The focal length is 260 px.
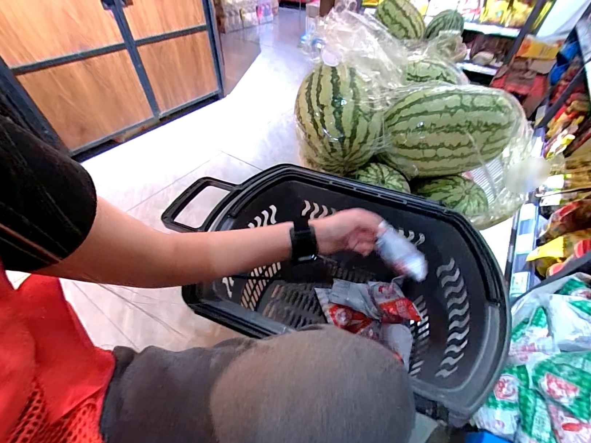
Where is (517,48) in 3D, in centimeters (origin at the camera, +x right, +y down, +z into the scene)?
(157.1, -122.6, 181.6)

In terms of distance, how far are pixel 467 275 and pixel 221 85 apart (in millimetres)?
1614

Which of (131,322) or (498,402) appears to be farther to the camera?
(131,322)

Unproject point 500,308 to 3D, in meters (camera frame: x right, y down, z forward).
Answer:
(0.310, 0.132, 0.388)

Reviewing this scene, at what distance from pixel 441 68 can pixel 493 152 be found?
0.328 metres

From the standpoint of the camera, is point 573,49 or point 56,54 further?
point 573,49

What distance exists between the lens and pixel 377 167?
26.91 inches

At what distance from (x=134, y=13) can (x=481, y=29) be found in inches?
87.22

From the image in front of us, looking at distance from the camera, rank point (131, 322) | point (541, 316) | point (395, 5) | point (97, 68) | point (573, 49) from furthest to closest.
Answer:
point (573, 49), point (395, 5), point (97, 68), point (131, 322), point (541, 316)

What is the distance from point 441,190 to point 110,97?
4.522ft

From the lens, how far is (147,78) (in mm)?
1223

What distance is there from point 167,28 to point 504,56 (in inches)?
89.65

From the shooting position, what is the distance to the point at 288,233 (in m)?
0.368

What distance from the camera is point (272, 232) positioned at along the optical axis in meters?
0.370

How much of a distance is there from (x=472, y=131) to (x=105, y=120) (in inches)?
55.47

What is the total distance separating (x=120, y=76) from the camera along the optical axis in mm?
1128

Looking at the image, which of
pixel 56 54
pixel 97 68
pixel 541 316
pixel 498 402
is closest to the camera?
pixel 498 402

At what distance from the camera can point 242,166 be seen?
50.61 inches

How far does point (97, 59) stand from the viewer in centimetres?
103.0

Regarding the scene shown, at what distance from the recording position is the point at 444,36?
1347mm

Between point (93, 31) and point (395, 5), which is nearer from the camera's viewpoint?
point (93, 31)

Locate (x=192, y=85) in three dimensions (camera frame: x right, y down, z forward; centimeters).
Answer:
(-57.1, -75.8, 142.8)

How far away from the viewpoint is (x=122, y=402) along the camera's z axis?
27.0 cm
